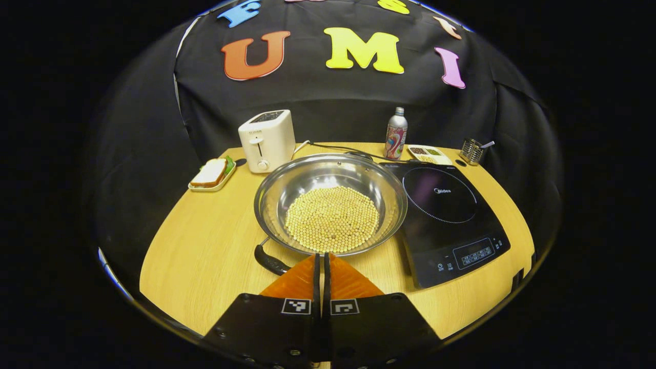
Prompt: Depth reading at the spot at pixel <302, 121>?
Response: Estimated at 63.4 cm.

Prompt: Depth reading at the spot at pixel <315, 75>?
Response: Estimated at 51.0 cm.

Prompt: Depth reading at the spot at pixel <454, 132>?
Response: Estimated at 59.7 cm.

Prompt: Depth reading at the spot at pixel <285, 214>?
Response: Estimated at 27.4 cm.

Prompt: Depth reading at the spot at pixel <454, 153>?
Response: Estimated at 51.5 cm.

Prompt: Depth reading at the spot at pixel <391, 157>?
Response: Estimated at 46.9 cm.

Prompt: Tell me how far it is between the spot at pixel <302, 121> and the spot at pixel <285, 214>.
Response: 51.8 cm

